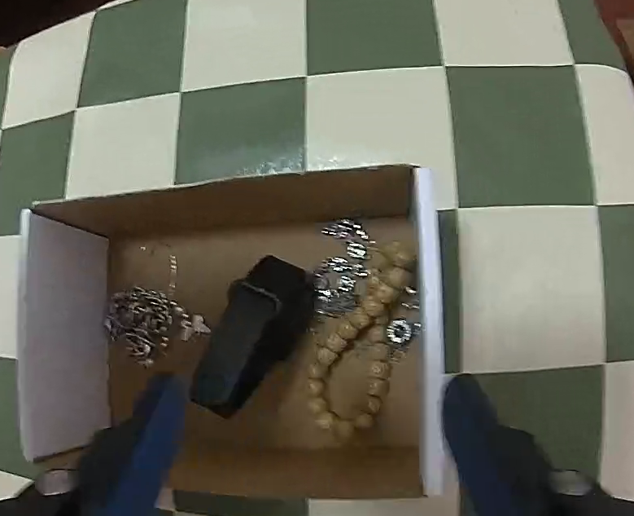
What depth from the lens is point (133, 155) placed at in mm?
274

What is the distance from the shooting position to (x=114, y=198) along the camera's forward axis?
198 mm

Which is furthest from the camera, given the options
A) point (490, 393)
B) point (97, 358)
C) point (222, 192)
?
point (97, 358)

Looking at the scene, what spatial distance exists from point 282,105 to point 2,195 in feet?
0.66

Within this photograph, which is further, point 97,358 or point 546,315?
point 97,358

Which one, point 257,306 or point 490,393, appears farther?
point 490,393

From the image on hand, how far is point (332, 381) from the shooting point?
0.24 m

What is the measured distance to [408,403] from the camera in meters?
0.23

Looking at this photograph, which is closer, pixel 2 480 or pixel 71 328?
pixel 71 328

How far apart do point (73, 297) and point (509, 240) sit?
0.22 meters

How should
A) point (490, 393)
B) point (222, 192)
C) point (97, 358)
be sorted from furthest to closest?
1. point (97, 358)
2. point (490, 393)
3. point (222, 192)

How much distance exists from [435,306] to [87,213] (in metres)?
0.16

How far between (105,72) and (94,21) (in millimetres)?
49

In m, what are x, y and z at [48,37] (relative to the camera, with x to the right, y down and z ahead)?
(-0.196, -0.161, 0.302)

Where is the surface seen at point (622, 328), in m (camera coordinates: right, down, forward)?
(0.153, 0.035, 0.216)

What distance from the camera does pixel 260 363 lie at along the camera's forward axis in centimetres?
21.0

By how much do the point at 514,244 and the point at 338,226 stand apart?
87mm

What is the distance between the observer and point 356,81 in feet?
0.84

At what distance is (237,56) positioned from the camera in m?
0.27

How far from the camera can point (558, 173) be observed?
231mm

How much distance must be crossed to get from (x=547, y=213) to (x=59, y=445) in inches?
10.40

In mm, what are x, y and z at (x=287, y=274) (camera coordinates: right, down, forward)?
(-13, 7, 222)

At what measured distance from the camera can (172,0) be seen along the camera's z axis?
11.23 inches
